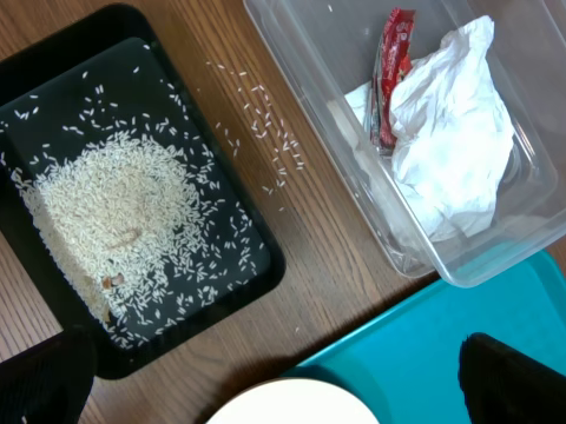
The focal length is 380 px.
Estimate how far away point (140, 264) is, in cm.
34.7
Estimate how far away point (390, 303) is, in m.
0.37
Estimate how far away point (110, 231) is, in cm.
34.3
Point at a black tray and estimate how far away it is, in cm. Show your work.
Position in the image: (4, 86)
Endpoints: (27, 49), (195, 334)
Size in pixels = √((195 − 27)² + (334 − 49)²) = 331 px
Actual size ≈ 28.7 cm
Depth = focal length × actual size / size in pixels = 380 × 28.7 / 331 = 32.9 cm
